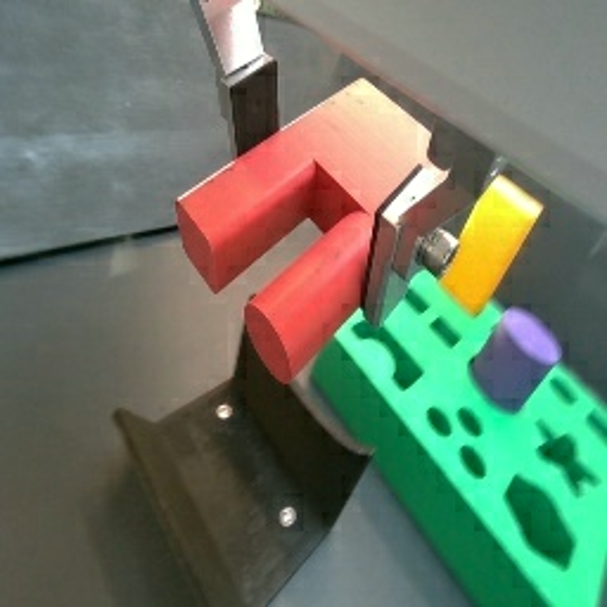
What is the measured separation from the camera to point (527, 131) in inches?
2.58

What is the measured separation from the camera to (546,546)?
28.1 centimetres

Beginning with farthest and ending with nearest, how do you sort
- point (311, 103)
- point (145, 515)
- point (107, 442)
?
point (311, 103), point (107, 442), point (145, 515)

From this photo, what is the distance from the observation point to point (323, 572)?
0.248m

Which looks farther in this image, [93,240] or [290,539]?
[93,240]

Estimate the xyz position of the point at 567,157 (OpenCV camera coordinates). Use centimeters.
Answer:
(4.6, -1.9, 6.2)

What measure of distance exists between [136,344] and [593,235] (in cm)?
55.2

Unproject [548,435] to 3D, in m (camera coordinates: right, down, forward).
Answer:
(0.229, 0.089, 0.332)

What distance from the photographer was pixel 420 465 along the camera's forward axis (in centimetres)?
27.8

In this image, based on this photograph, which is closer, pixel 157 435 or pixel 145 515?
pixel 145 515

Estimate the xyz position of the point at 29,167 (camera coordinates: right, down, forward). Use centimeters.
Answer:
(-23.8, -9.1, 32.7)

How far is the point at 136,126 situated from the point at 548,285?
0.545 metres

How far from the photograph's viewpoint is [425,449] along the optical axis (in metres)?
0.272

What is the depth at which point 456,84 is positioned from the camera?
0.072 metres

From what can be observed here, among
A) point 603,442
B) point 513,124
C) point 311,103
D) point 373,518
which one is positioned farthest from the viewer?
point 311,103

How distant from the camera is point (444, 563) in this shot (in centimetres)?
27.8

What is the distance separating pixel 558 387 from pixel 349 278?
14.82 inches

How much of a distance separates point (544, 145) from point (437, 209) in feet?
0.142

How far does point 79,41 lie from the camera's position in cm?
36.4

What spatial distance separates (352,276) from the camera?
0.126 metres

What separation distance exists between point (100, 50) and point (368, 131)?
34.9cm

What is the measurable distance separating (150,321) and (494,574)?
0.305m

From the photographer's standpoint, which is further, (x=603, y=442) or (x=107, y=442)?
(x=603, y=442)
